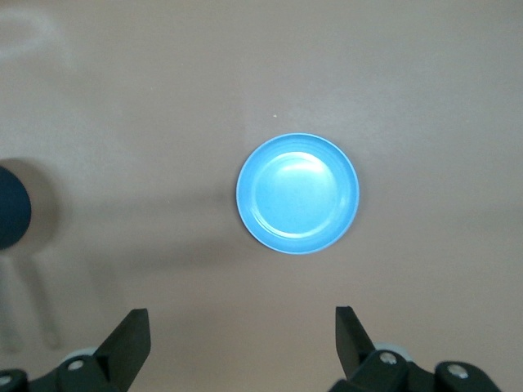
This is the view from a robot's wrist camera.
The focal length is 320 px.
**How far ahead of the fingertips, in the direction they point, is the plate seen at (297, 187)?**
15 inches.

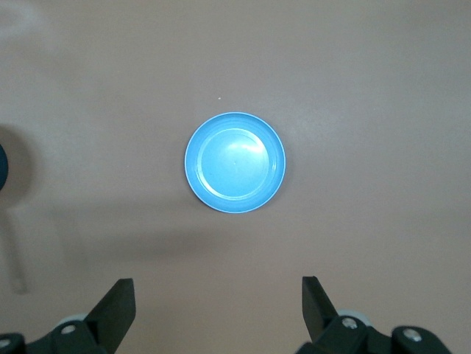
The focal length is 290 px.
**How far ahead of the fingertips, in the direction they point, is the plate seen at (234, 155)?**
17 inches.

